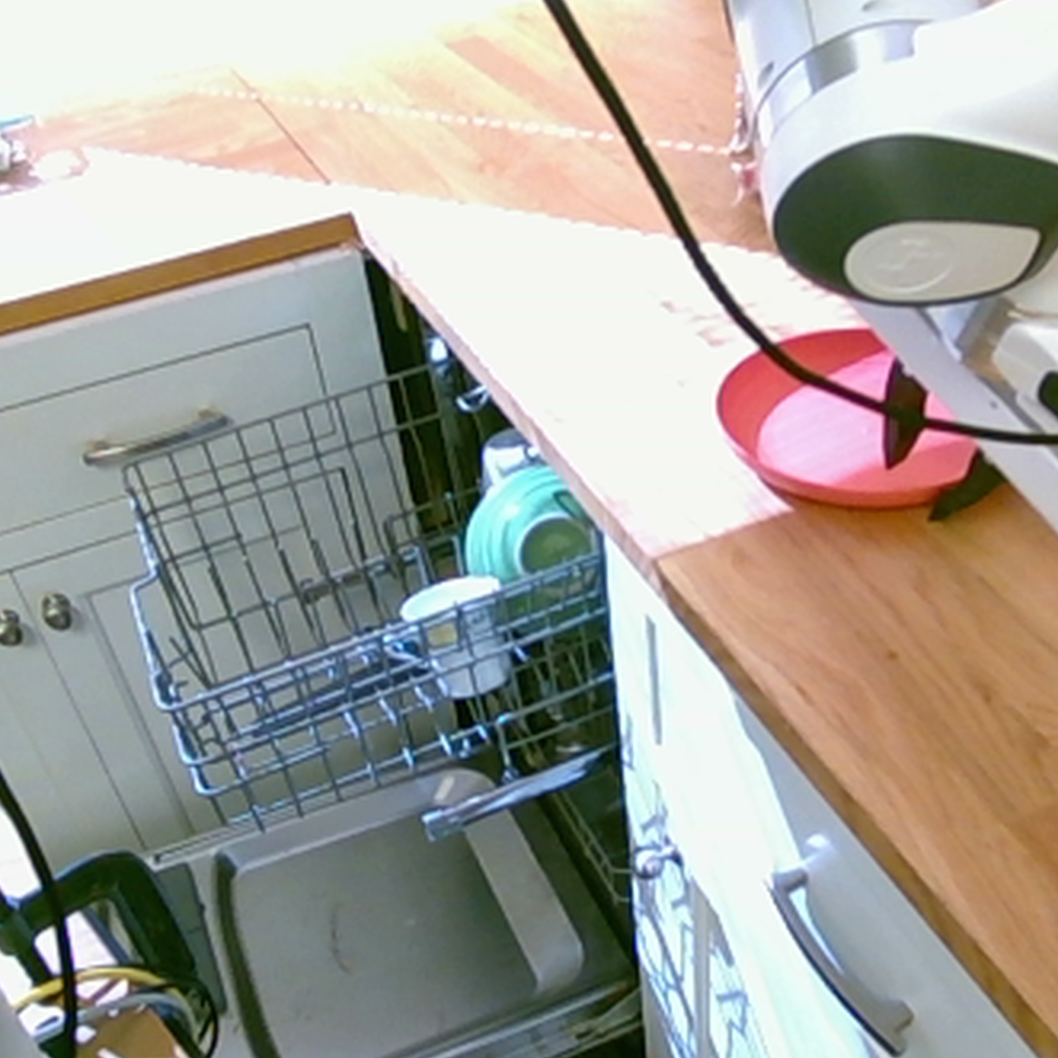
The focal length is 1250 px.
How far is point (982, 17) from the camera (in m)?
0.432
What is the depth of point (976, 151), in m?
0.433
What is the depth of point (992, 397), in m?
0.604
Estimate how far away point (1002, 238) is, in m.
0.453
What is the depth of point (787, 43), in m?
0.471
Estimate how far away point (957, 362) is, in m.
0.615
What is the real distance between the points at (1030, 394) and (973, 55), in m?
0.175
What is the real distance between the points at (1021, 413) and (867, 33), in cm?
21.3
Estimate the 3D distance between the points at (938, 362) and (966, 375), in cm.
2.0
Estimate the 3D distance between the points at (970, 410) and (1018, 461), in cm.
3.6
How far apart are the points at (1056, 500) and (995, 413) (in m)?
0.051
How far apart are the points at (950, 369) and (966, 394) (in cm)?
1.5
